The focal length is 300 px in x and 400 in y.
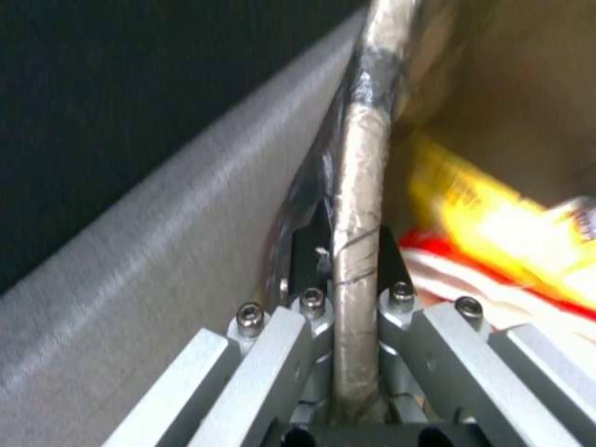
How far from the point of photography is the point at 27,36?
0.14 meters

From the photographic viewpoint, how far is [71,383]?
210 millimetres

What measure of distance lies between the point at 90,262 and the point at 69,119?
75 millimetres

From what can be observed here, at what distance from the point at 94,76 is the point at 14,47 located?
0.03 m

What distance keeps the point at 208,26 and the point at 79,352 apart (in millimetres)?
191

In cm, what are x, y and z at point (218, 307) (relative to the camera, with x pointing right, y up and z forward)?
(-8.3, -6.6, 32.6)

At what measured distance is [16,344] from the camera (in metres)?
0.18

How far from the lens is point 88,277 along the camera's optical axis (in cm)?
20.3

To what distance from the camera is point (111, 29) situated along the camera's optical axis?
0.17 meters

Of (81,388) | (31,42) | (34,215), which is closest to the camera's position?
(31,42)

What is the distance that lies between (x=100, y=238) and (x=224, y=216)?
0.09 meters

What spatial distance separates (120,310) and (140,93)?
11.5 cm

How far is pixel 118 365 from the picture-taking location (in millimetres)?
239

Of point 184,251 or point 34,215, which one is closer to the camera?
point 34,215

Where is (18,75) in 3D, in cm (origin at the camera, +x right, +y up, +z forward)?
(-13.6, 5.5, 14.8)

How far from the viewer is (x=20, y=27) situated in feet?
0.46

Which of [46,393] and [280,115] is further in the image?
[280,115]

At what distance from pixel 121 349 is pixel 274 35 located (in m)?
0.23

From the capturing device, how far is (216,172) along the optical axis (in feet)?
0.81

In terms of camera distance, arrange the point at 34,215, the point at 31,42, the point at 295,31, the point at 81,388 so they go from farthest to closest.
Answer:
the point at 295,31, the point at 81,388, the point at 34,215, the point at 31,42

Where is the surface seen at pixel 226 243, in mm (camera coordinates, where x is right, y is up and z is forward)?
(-66, -13, 289)

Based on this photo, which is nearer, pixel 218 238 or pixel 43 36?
pixel 43 36

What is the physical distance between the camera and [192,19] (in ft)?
0.66
